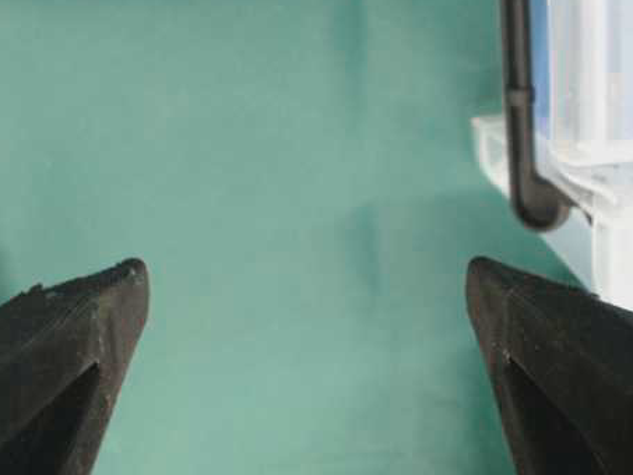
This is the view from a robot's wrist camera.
Estimate the camera's range to the spot at pixel (119, 35).
a) 37.0 centimeters
b) 19.7 centimeters
c) 10.4 centimeters
d) 5.5 centimeters
a
What's the camera's distance to the case @ (608, 126)?
a) 43.3 centimeters
b) 13.2 centimeters
c) 23.9 centimeters
d) 78.3 centimeters
c
The spot at pixel (538, 249) vs the spot at pixel (542, 6): is the first one farther from the camera?
a) Yes
b) No
a
is the spot at pixel (362, 289) behind the spot at pixel (570, 296) depth-wise
a) No
b) Yes
b
I want to know how far the spot at pixel (345, 310) is from the camera.
a) 42.5 centimeters
b) 63.6 centimeters
a
I'd like the distance from the camera to the spot at pixel (257, 155).
a) 39.4 centimeters
b) 22.8 centimeters
c) 13.2 centimeters
d) 7.7 centimeters
a
Find the distance between the spot at pixel (362, 289) and the case @ (608, 126).
a) 12.7 centimeters
b) 31.0 centimeters
c) 19.9 centimeters
c
